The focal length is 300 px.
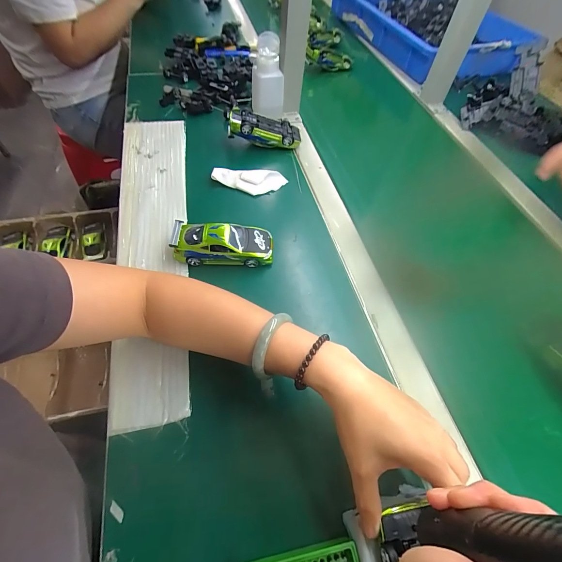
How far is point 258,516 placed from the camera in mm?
262

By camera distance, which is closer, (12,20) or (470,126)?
(470,126)

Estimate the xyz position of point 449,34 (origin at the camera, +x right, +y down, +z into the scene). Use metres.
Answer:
(0.330, -0.481, 0.587)

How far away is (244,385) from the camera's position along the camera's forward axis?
1.049 feet

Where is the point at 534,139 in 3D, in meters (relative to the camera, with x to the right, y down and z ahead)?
(0.491, -0.274, 0.582)

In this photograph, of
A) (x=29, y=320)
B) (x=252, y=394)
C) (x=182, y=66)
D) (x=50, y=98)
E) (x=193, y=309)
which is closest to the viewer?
(x=29, y=320)

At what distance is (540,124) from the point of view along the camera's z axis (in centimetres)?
57.8

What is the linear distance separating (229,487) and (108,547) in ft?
0.33

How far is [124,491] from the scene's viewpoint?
0.871ft

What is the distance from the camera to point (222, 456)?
0.29 meters

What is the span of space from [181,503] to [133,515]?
4.0 centimetres

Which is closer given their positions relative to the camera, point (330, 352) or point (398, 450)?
point (398, 450)

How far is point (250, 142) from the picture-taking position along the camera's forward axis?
536 mm

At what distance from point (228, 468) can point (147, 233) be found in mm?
318

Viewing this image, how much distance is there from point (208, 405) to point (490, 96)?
29.63 inches

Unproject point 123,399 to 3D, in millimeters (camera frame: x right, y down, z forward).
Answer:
(-160, 121, 306)

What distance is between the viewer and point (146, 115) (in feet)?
1.98

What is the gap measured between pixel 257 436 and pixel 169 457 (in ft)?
0.28

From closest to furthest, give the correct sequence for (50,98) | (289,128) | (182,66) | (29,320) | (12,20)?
(29,320) < (289,128) < (182,66) < (12,20) < (50,98)

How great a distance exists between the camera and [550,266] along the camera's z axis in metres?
0.65

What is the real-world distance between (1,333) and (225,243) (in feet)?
0.75

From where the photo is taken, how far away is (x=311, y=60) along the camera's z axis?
2.357 feet

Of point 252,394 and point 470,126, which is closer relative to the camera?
point 252,394
